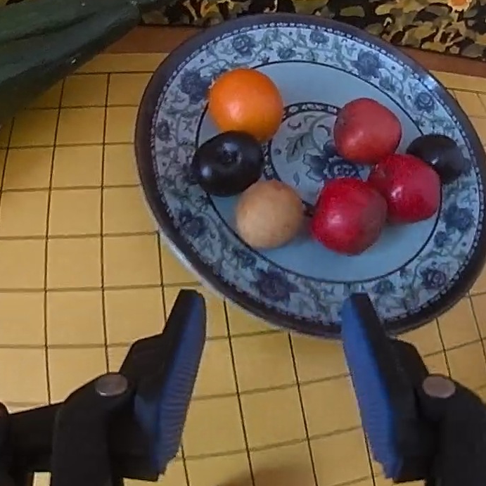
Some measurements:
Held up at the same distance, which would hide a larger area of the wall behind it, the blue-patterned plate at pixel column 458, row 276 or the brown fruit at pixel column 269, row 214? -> the blue-patterned plate
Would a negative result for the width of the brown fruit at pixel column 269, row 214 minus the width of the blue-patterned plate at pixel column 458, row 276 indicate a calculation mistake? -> no
